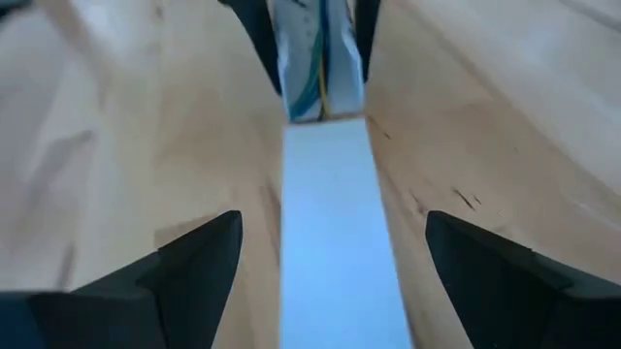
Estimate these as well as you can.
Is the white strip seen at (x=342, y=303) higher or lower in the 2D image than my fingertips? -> lower
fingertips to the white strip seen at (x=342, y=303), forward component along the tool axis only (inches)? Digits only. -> 0.3
